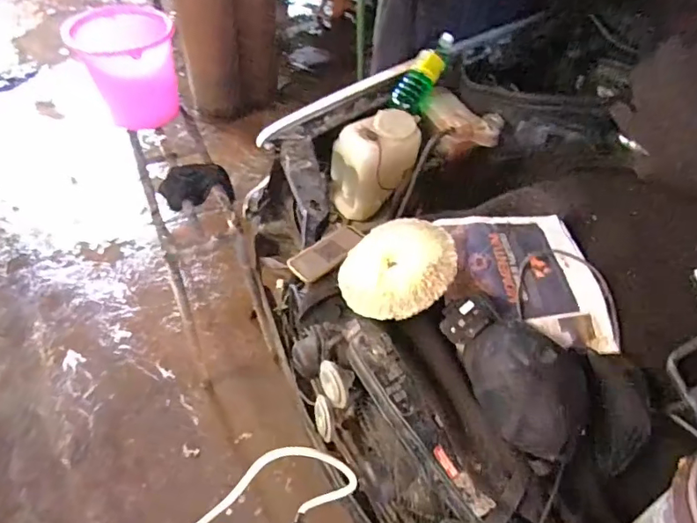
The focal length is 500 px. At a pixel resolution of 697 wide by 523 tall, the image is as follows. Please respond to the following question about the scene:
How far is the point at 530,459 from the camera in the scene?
2.471 feet

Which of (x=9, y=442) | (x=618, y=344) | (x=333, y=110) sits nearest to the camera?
(x=618, y=344)

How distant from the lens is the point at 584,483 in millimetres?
742

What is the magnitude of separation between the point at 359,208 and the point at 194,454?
0.90 metres

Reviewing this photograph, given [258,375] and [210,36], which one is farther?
[210,36]

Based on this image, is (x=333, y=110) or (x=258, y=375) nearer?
(x=333, y=110)

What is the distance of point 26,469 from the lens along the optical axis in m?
1.48

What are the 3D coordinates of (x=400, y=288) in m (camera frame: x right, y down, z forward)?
(0.095, 0.049, 0.909)

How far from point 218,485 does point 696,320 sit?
1248 mm

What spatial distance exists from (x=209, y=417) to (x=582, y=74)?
160.6cm

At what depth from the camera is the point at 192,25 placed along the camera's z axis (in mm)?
2194

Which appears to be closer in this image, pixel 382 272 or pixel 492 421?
pixel 492 421

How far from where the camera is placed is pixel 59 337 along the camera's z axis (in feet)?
5.81

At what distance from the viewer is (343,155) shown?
136.4cm

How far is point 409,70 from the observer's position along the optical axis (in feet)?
4.47

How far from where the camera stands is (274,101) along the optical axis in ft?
8.74

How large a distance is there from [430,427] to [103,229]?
1.80m

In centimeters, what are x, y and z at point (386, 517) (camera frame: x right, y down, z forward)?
(7.7, 51.2, 99.9)

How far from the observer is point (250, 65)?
95.80 inches

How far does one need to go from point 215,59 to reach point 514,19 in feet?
4.83

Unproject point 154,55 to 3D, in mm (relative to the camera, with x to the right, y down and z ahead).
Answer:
(-551, -586, 1416)

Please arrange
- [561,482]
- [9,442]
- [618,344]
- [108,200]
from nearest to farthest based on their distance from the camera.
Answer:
1. [561,482]
2. [618,344]
3. [9,442]
4. [108,200]

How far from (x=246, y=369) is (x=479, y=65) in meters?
1.21
